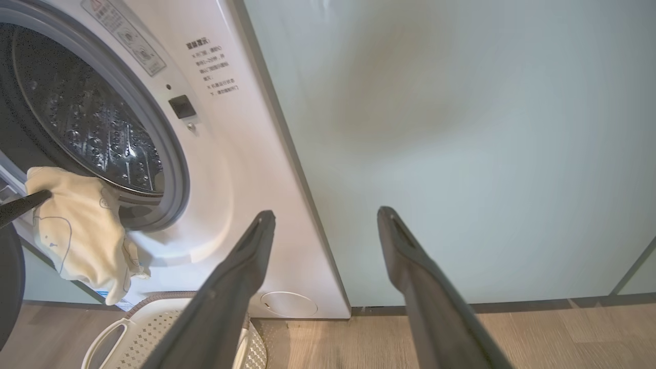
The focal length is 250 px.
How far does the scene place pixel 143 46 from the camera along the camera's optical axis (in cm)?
22.7

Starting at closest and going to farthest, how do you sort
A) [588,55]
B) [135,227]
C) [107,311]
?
[588,55] < [135,227] < [107,311]

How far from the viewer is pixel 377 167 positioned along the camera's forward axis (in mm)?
266

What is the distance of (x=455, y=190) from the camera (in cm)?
27.5

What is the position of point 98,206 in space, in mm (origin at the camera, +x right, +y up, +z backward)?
(-290, -29, -311)

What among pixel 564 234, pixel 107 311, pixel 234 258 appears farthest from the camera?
pixel 107 311

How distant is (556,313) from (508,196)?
1.204 ft

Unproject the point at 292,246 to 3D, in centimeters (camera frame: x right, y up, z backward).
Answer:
(-4.8, -9.0, -36.4)

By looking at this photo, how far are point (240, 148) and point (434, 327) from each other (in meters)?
0.247

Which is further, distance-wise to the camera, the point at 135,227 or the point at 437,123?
the point at 135,227

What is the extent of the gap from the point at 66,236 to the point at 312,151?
12.36 inches

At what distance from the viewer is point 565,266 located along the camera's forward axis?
0.337 m

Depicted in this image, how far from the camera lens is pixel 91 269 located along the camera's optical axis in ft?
0.964

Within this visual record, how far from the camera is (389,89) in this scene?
0.216 m

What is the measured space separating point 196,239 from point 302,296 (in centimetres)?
20.9

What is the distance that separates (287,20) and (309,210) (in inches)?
8.02

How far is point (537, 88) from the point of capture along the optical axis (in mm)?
203

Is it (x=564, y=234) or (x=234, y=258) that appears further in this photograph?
(x=564, y=234)

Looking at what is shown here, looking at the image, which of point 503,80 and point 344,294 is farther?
point 344,294

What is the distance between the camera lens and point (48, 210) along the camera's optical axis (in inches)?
11.40

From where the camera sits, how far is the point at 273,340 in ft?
1.721

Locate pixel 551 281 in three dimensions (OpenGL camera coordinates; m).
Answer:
(0.339, -0.145, -0.359)

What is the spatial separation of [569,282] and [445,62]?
39.9 cm
